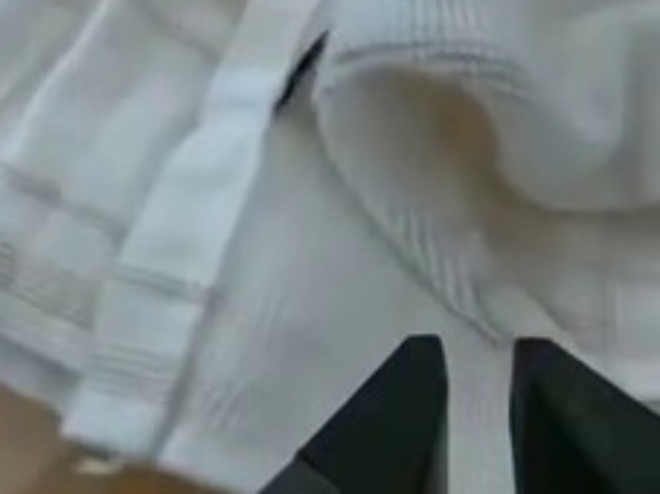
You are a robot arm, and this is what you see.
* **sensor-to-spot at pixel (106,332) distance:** 15.2 centimeters
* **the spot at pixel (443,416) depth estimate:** 8.5 centimeters
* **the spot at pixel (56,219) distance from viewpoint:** 15.7 centimeters
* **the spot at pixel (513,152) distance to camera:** 14.7 centimeters
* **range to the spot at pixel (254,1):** 17.3 centimeters
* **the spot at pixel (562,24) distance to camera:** 14.5 centimeters
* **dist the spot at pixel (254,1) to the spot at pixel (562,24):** 5.9 centimeters
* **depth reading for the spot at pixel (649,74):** 14.9 centimeters
